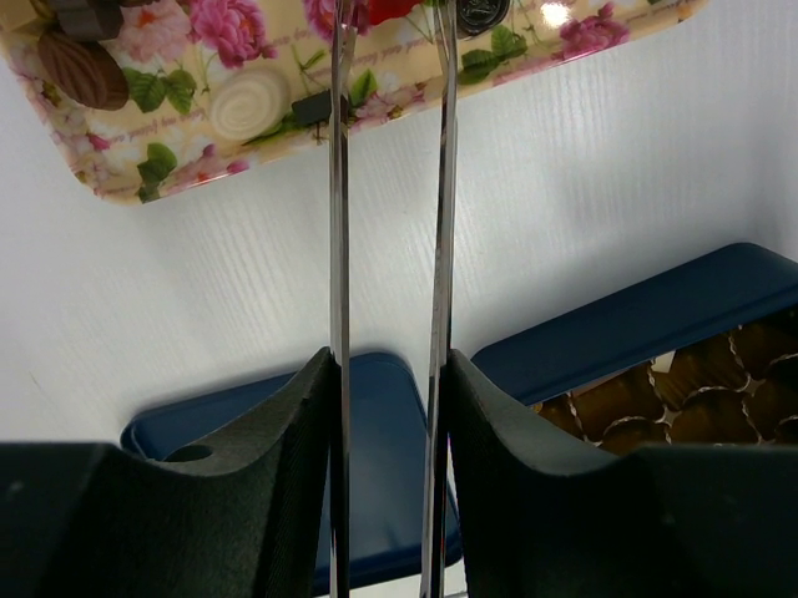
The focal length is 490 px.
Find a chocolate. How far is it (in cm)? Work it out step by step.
Location: (84, 71)
Opposite edges: (63, 90), (104, 49)
Size in pixels = sqrt((104 - 63)**2 + (90 - 49)**2) = 58 px
Real size ~ 2.4 cm
Depth = focal length * real size / size in pixels = 490 * 2.4 / 58 = 20.3 cm
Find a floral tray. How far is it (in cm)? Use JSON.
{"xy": [142, 152], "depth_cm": 23.1}
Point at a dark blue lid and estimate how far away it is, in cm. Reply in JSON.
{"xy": [389, 429], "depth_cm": 30.9}
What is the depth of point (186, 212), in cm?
24.5
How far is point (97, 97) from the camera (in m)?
0.207
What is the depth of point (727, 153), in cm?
24.4
